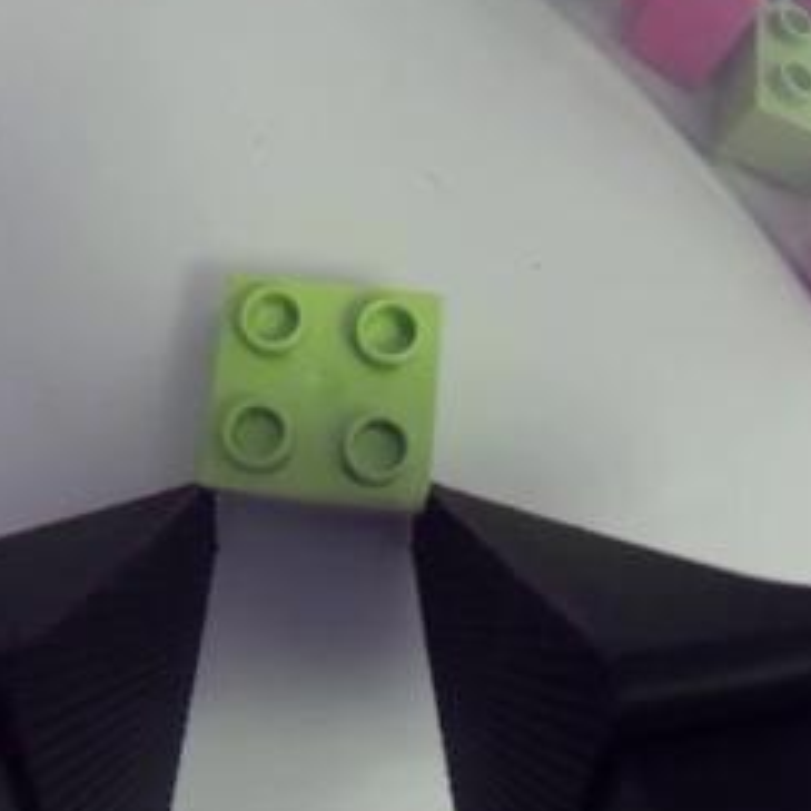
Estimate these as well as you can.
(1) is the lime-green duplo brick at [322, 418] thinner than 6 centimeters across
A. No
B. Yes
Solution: B. Yes
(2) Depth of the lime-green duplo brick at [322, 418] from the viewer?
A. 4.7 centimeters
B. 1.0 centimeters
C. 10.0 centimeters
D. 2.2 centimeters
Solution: C. 10.0 centimeters
